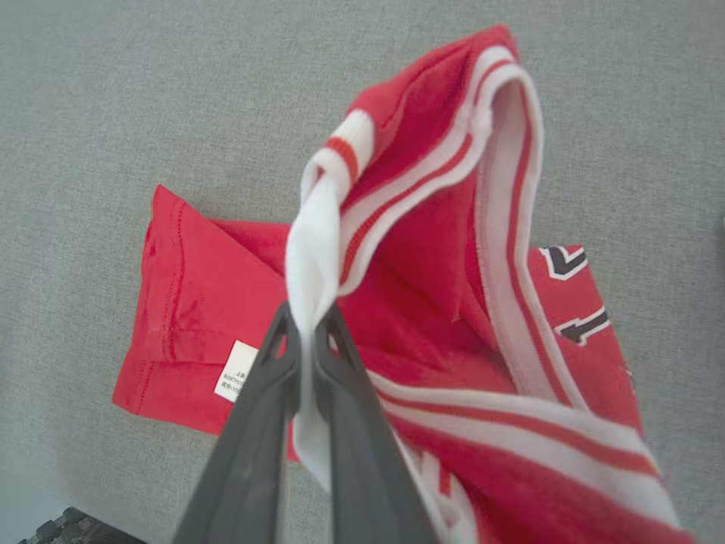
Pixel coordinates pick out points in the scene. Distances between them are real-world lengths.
Between point x=678, y=456 and point x=63, y=455, the distance is 14.1 inches.
A string stretched from point x=159, y=49 to point x=681, y=32 would measure 14.1 inches.
Of the two, point x=325, y=84 and point x=678, y=456, the one nearest the camera is point x=678, y=456.
Point x=701, y=191 and point x=325, y=84 are 9.0 inches apart.
The distance between the camera and point x=681, y=32 comes out to 9.7 inches.
From the lens, point x=159, y=49 is about 10.3 inches away.
